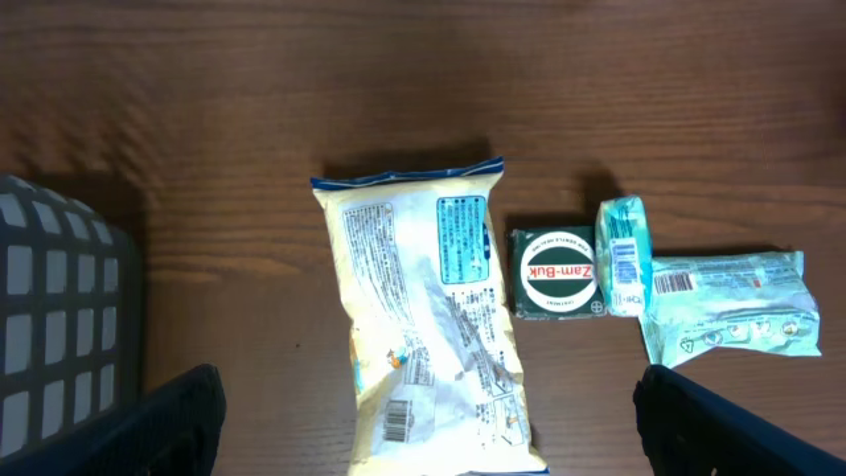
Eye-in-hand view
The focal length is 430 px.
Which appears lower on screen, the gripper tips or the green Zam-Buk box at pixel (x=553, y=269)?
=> The gripper tips
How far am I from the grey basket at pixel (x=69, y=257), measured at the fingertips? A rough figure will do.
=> About 24 centimeters
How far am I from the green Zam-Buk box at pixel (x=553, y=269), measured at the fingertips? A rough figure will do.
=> About 22 centimeters
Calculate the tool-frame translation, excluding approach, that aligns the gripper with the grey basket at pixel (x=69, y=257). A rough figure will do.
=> 20 centimeters left, 4 centimeters down
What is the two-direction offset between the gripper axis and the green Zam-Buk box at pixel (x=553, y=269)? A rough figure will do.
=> 9 centimeters right, 8 centimeters down
